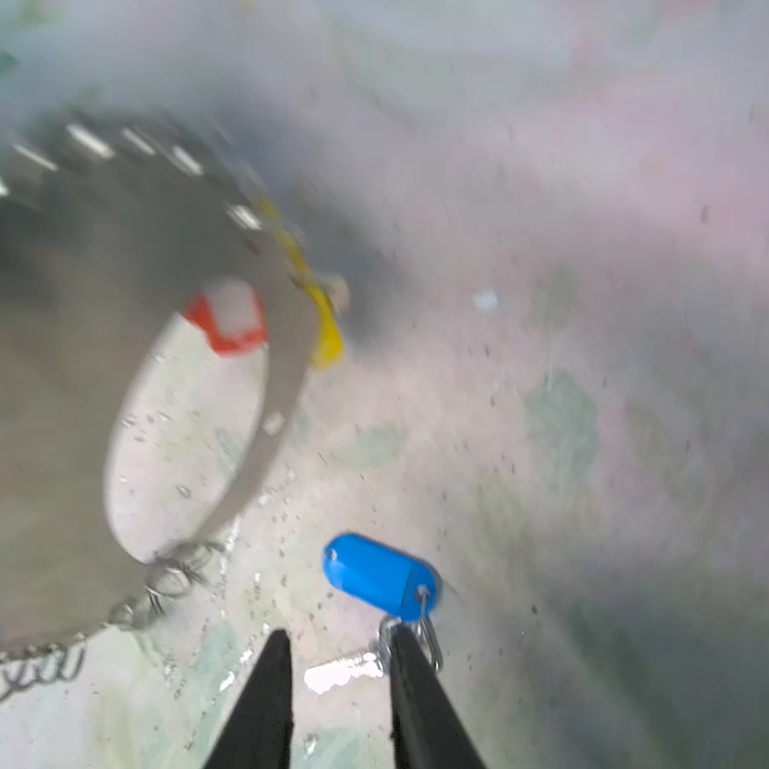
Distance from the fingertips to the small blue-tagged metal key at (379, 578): 88 mm.
